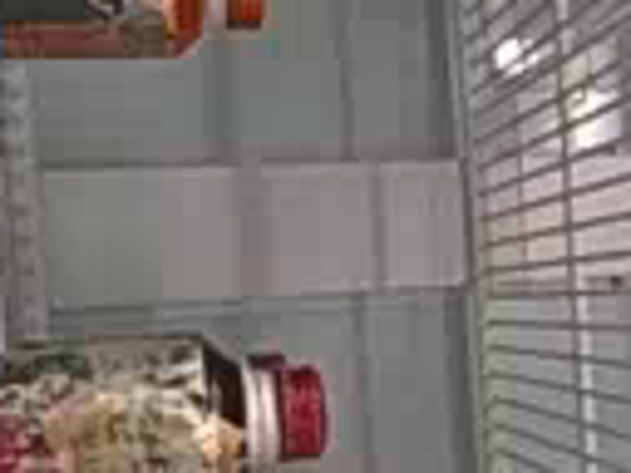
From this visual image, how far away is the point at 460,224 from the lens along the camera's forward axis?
2.395ft

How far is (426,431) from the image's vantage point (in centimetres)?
73.6

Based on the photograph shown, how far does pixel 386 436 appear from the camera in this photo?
2.408 ft

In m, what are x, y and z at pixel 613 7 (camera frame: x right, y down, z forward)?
(0.145, -0.112, 0.513)

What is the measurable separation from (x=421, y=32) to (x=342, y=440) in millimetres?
289

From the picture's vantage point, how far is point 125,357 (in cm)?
41.9

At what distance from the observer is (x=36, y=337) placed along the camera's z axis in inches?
26.88

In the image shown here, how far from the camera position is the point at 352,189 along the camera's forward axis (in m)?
0.724

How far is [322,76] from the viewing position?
2.467ft

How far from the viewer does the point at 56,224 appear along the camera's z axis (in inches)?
27.64

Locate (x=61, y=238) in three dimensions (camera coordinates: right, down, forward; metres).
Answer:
(-0.152, 0.003, 0.703)

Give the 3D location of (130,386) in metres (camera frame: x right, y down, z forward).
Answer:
(-0.066, 0.056, 0.408)

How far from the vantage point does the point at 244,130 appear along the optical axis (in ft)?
2.438

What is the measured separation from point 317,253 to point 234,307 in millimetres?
65
